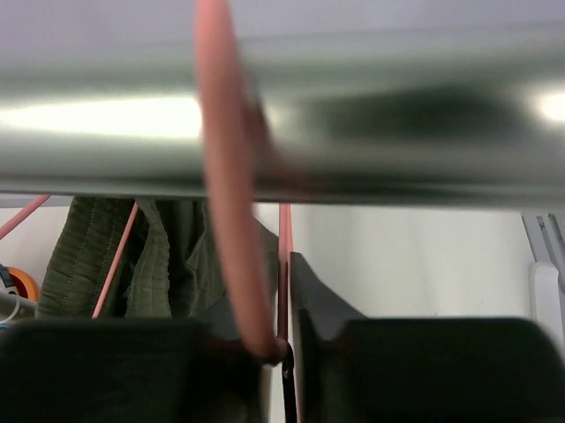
(1) Tell me how far into the scene the point at (502, 18) sits, measured from the camera. Reply in plain English.
Solution: I'd say 0.353 metres.
(2) Estimate the real-world distance between the point at (504, 304) and the point at (334, 145). Reply in plain English.
Solution: Roughly 0.543 metres.
(3) What's the distance from my viewpoint to the point at (504, 304)? Reply in plain English.
Solution: 0.507 metres, roughly.
